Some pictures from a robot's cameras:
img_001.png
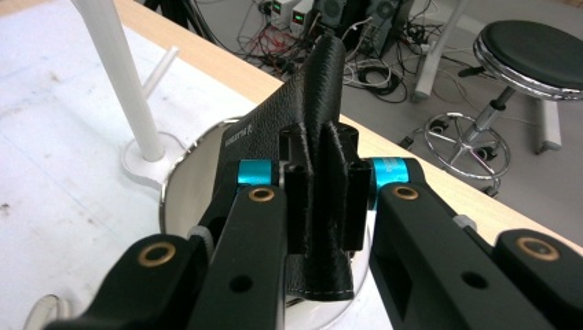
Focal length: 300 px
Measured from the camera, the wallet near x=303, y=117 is 4.8 inches away.
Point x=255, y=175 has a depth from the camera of 3.6 inches.
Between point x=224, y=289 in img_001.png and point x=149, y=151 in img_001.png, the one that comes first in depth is point x=224, y=289 in img_001.png.
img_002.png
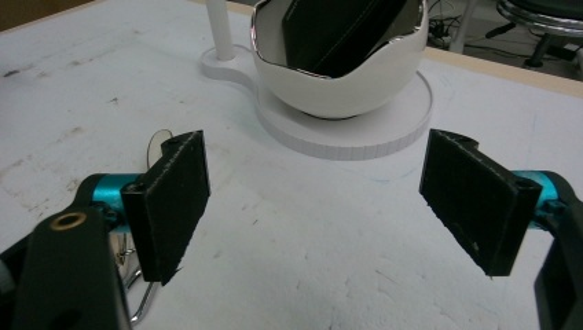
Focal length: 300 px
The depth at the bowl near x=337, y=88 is 7.9 inches.
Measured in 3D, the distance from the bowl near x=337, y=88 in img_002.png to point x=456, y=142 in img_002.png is 4.7 inches.
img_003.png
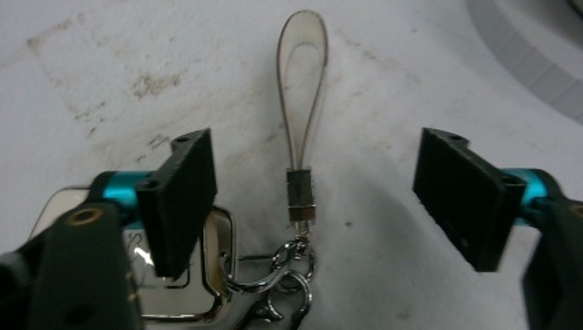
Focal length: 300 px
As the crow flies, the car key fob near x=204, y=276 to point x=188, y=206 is 0.9 inches.
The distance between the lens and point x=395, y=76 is 5.1 inches.
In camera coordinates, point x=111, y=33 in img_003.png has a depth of 6.0 inches.
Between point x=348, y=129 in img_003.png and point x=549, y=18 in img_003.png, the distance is 3.8 inches.
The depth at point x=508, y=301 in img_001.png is 1.8 inches.
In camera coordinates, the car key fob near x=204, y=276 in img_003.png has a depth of 3.3 inches.
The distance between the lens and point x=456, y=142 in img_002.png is 3.6 inches.
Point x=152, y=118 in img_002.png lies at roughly 11.3 inches from the camera.
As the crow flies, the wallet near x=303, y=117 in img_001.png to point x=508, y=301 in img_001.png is 3.6 inches.
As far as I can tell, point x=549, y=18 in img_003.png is 4.9 inches from the camera.
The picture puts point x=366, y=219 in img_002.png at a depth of 7.9 inches.
